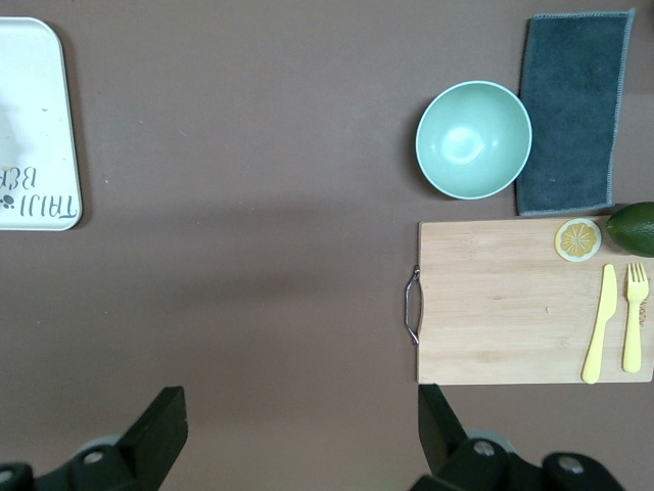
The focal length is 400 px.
Say the depth of the spot at (162, 60).
[a] 50 cm [b] 28 cm
[a]

please estimate depth for the spot at (133, 367)
[a] 15 cm [b] 58 cm [c] 29 cm
[b]

Depth-wise, the spot at (229, 77) or the spot at (257, 386): which comes first?
[a] the spot at (257, 386) [b] the spot at (229, 77)
[b]

Depth comparison between the spot at (627, 163) and the spot at (42, 395): which is farther?
[a] the spot at (627, 163) [b] the spot at (42, 395)
[b]

If I'm looking through this camera, how far away is the spot at (171, 162)?
[a] 24 cm [b] 11 cm [c] 5 cm [d] 52 cm
[d]

How much distance lies between the spot at (257, 386) and the spot at (171, 162), point to point?
[a] 69 cm [b] 34 cm [c] 142 cm [d] 291 cm
[b]

